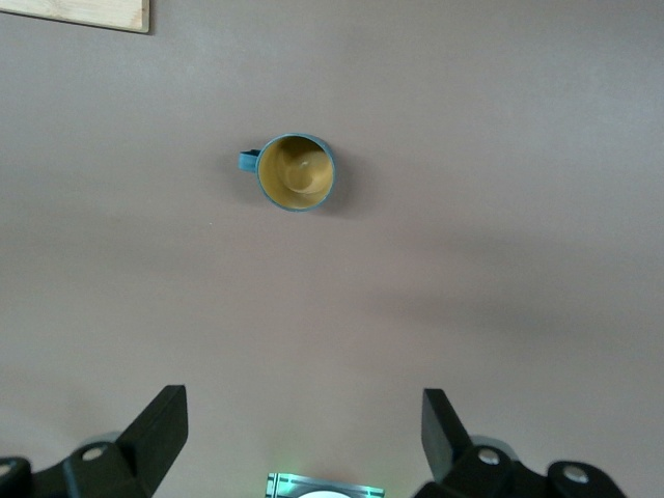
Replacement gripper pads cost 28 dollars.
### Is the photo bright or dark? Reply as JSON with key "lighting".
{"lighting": "bright"}

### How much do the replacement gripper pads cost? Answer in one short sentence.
The replacement gripper pads cost 28 dollars.

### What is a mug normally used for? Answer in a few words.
Drinking hot beverages.

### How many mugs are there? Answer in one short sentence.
There is one mug.

### Let me know the depth of pixel [208, 437]. Give it in centimetres.
I'd say 64.5 centimetres.

### What is the distance between the camera and pixel [38, 286] in centimetres?
57.6 centimetres from the camera.

